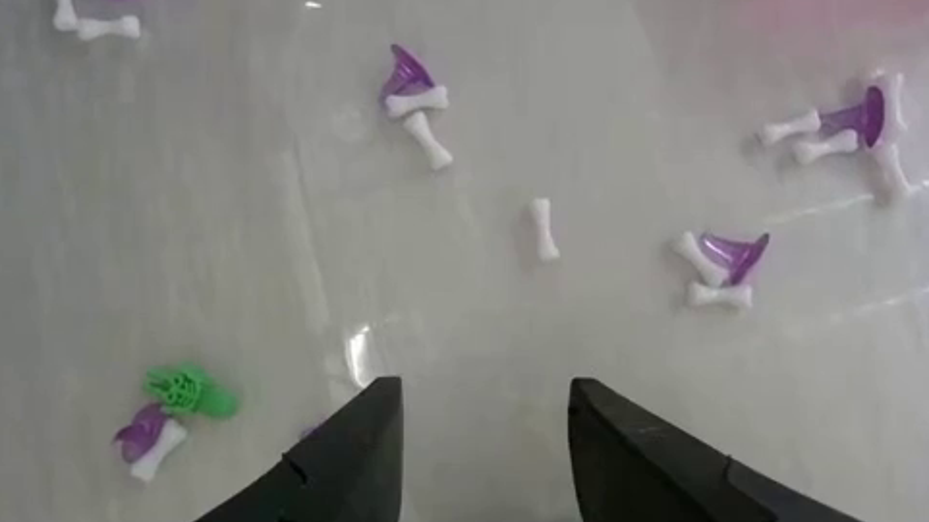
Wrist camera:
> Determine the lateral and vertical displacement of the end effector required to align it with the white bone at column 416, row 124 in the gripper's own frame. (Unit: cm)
2.1cm left; 3.5cm up.
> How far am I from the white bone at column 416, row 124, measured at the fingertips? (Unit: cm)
~17.1cm.
